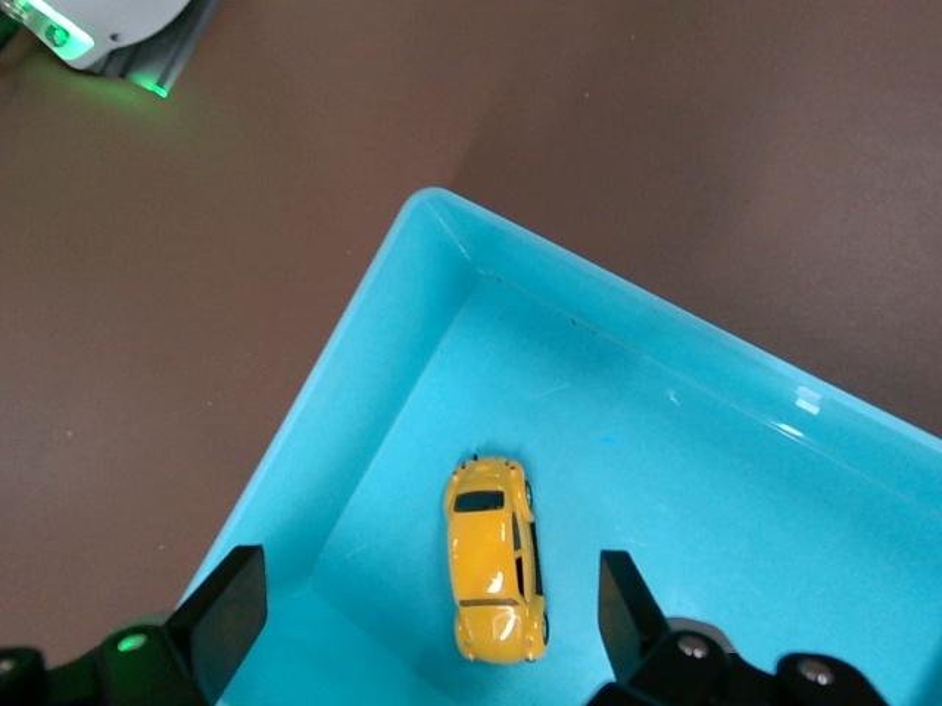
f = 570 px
Q: What would the car measure tip to tip, in inches? Return JSON.
A: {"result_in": 4.0}
Q: Give the depth of the car relative to the camera. I need it in inches. Return JSON.
A: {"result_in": 11.1}
